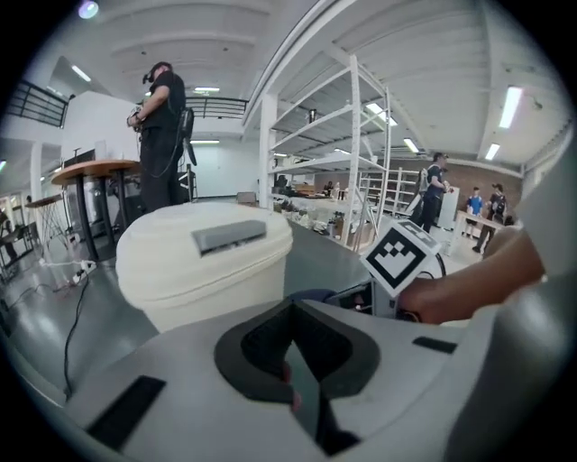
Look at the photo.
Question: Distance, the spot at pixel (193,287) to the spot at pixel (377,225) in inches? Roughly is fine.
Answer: 63

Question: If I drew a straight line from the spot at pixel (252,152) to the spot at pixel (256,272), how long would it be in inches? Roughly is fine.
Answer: 249

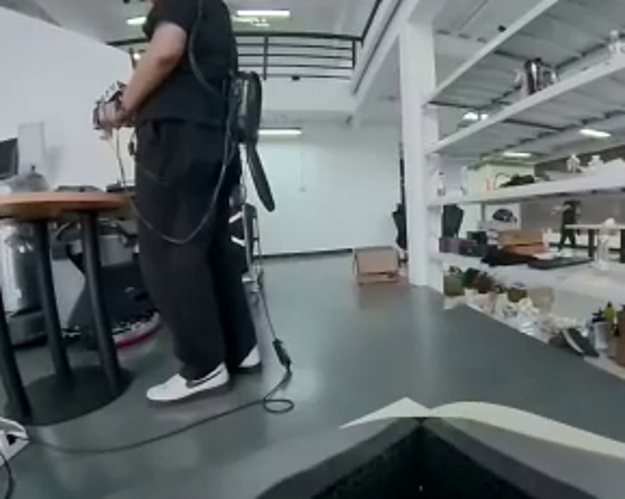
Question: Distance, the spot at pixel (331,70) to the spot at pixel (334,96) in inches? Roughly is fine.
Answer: 23

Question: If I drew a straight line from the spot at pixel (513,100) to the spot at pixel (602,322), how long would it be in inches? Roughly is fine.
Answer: 75

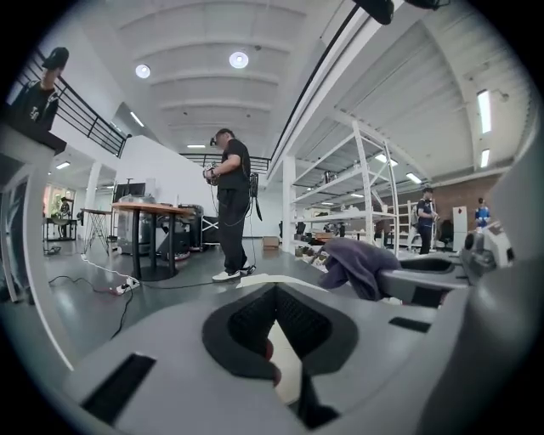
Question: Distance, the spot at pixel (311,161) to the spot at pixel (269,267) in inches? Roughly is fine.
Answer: 131

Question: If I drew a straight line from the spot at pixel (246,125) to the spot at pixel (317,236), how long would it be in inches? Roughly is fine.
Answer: 257

